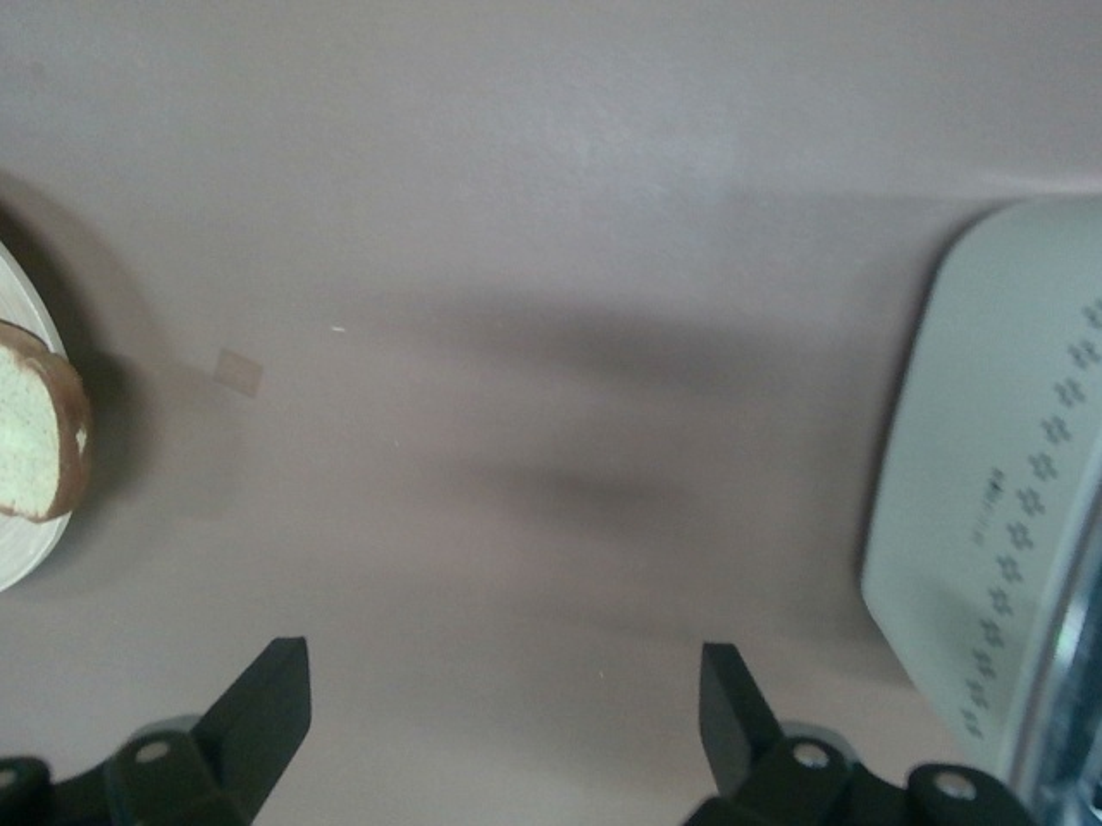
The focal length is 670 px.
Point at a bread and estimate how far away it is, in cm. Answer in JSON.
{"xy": [43, 403], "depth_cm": 36.4}
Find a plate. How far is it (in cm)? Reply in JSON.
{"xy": [28, 542], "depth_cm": 41.7}
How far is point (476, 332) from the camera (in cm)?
39.1
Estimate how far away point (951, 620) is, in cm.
27.1
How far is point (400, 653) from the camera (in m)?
0.454
